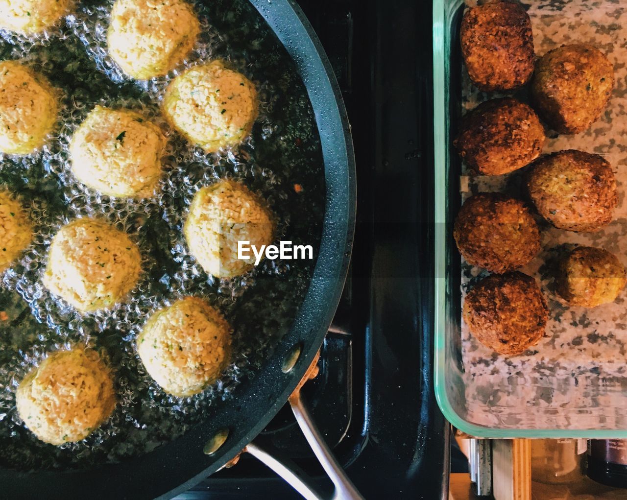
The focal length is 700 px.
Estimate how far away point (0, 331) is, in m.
0.341
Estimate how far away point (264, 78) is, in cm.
33.7
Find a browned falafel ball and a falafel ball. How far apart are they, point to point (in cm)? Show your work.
Browned falafel ball: at (573, 190), depth ≈ 31.5 cm
Falafel ball: at (66, 396), depth ≈ 31.0 cm
Offset in the image plane ≈ 24.6 cm
Depth offset = 31.5 − 31.0 = 0.5 cm
Total distance = √(offset in the image plane² + depth offset²) = √(24.6² + 0.5²) = 24.6 cm
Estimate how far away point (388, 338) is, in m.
0.349
